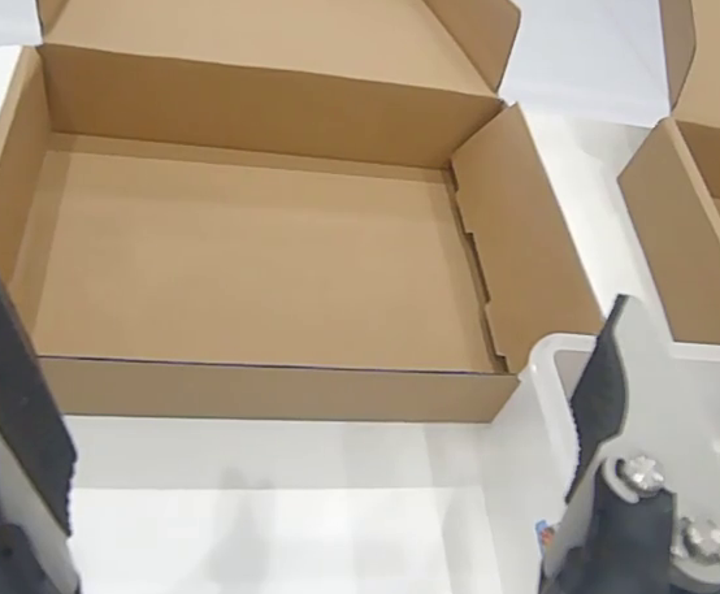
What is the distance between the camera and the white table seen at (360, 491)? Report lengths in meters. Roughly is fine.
0.32 meters
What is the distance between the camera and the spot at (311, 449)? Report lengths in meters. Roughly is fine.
0.33 meters
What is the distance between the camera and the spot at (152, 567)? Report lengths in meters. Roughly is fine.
0.28 meters
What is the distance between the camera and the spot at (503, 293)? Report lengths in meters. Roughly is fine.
0.41 meters
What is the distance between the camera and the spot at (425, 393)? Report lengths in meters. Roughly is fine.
0.32 meters
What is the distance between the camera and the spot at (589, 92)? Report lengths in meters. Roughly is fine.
1.71 meters
